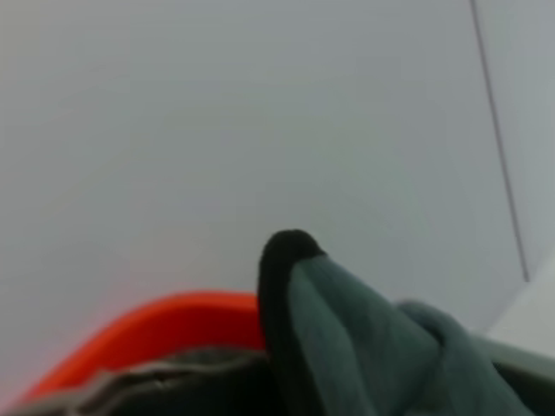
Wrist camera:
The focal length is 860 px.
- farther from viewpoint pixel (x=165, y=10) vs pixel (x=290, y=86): pixel (x=290, y=86)
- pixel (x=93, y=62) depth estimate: 30.8 centimeters
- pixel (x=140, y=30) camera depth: 32.0 centimeters
